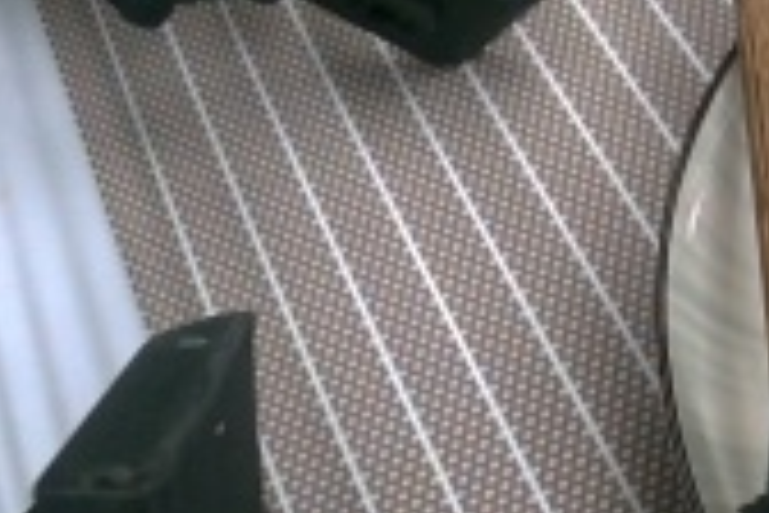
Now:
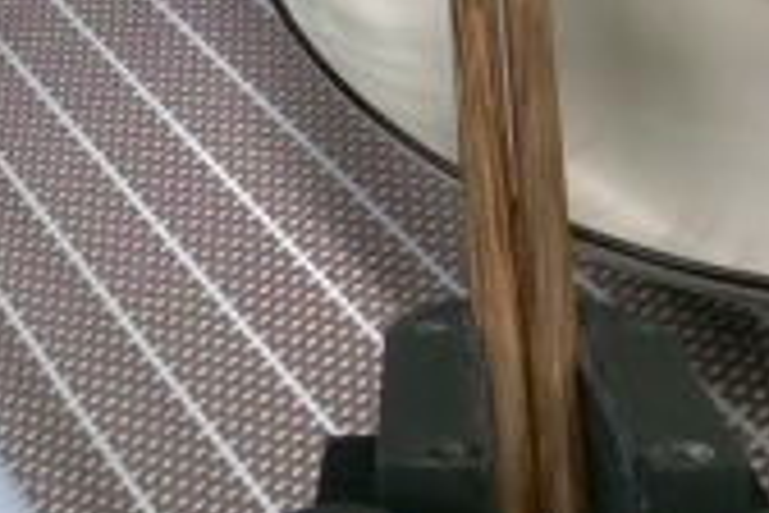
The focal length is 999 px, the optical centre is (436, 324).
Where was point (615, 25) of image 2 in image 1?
out of view
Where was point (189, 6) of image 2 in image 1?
[536, 285]
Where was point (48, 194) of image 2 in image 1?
[367, 460]
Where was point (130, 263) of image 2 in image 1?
out of view
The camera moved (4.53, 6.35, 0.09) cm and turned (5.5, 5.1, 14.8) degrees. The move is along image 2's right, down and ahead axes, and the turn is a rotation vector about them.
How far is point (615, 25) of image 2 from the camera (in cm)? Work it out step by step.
Match in image 1: out of view, so can't triangulate
Depth by eye ≈ 14.4 cm
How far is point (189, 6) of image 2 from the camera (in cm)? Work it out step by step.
Match in image 1: (536, 285)
Lens distortion: small
Corrected for the turn = (536, 285) rotated by (-5.5, -5.1, -14.8) degrees = (447, 367)
Shift in y = 367 − 6 = 361 px
Pixels from centre = 367 − 324 = 43 px
Depth = (focal length × move down − pixels from centre × move ahead) ÷ shift = (999 × 6.35 − 43 × 0.09) ÷ 361 = (6343.65 − 3.87) ÷ 361 = 6339.78 ÷ 361 = 17.6 cm
